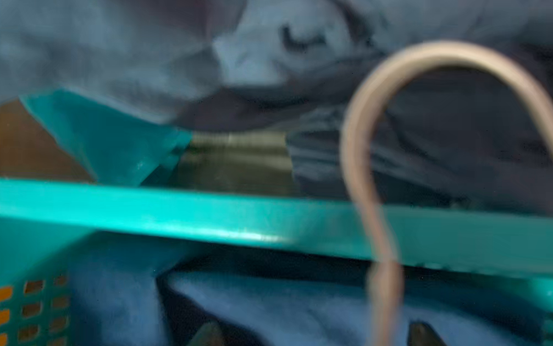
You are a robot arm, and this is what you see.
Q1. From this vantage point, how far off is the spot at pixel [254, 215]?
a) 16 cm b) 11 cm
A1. b) 11 cm

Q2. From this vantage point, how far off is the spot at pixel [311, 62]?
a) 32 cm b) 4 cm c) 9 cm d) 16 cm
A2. d) 16 cm

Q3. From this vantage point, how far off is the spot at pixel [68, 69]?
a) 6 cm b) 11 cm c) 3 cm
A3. b) 11 cm

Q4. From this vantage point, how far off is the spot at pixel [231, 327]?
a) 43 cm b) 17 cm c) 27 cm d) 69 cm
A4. b) 17 cm

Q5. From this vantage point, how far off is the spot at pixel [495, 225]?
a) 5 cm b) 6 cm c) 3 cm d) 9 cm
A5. d) 9 cm

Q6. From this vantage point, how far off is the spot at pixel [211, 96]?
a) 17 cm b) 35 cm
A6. a) 17 cm

